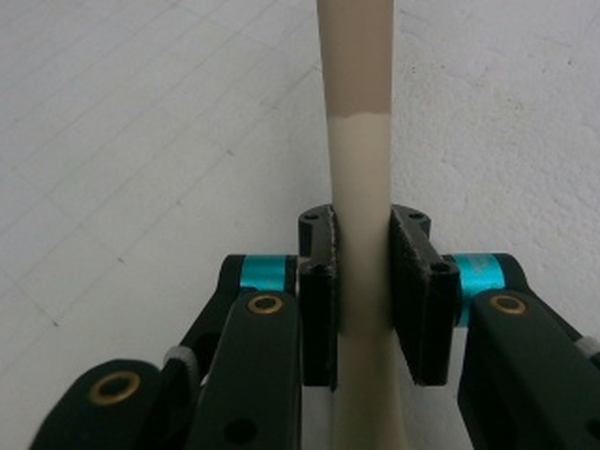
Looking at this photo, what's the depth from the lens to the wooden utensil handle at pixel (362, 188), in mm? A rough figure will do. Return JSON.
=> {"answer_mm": 88}
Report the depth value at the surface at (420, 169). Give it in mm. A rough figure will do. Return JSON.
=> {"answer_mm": 123}
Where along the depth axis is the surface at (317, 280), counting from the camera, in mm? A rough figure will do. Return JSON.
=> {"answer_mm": 72}
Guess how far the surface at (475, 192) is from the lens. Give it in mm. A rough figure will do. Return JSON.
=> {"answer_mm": 117}
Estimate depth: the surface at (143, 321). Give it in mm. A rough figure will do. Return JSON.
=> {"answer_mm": 111}
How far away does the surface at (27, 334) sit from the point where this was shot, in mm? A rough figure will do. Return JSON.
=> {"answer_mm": 114}
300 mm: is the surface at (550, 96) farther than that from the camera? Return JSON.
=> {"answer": false}
